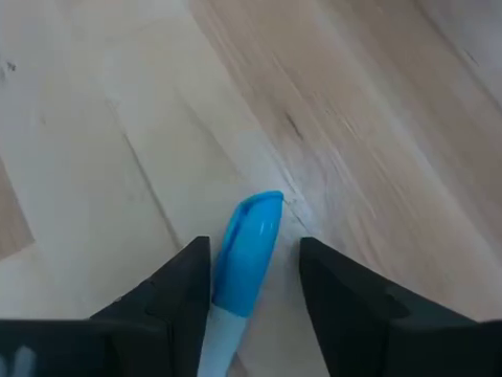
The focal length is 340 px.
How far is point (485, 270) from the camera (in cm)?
10.1
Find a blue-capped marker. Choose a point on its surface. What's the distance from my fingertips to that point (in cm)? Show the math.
Where the fingertips would meet: at (255, 248), depth ≈ 10.9 cm
Blue-capped marker: at (250, 236), depth ≈ 9.4 cm
Ahead = object depth - fingertip depth = 9.4 - 10.9 = -1.5 cm
Right of the fingertips ≈ -0.3 cm
Down from the fingertips ≈ -0.6 cm
Total distance = sqrt(ahead^2 + right^2 + down^2) = sqrt((-1.5)^2 + (-0.3)^2 + (-0.6)^2) = 1.6 cm
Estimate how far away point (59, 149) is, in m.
0.113
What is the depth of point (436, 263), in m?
0.102
